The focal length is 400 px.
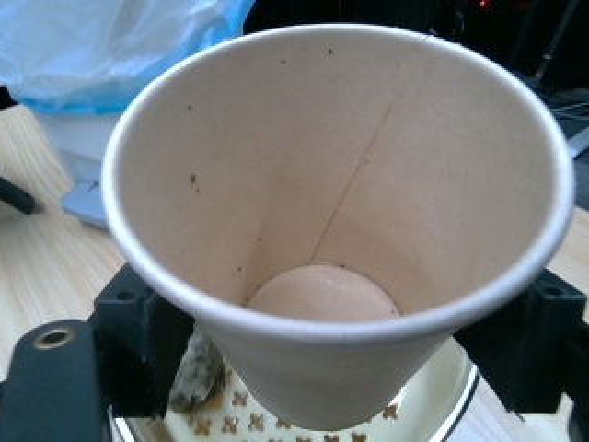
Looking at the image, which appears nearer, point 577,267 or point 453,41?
point 577,267

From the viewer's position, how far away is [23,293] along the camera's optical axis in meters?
0.328

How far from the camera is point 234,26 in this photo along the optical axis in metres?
0.274

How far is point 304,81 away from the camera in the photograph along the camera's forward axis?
0.292 ft

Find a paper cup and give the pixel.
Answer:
(335,229)

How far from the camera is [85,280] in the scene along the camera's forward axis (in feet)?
1.107

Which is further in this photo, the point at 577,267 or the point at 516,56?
the point at 516,56

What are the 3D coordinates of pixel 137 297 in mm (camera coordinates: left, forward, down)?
(26, 66, 13)

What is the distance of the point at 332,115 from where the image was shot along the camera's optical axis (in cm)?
9.4

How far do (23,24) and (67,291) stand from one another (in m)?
0.203

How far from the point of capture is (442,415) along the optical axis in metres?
0.149

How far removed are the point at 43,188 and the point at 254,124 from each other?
418 millimetres

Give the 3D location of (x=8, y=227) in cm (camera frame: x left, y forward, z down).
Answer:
(28.0, 38.0, 0.6)

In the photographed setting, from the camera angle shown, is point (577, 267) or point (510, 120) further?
point (577, 267)

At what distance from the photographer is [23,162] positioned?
17.71 inches

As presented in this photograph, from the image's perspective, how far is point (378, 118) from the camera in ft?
0.303

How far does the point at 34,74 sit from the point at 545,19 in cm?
209.0

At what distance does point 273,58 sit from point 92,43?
216 mm
